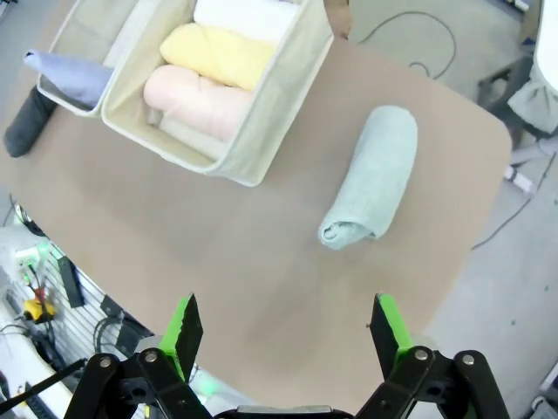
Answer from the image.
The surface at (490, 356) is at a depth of 120.0 cm.
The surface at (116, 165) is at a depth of 53.6 cm.
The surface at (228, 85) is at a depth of 42.8 cm.
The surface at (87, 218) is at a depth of 56.0 cm.
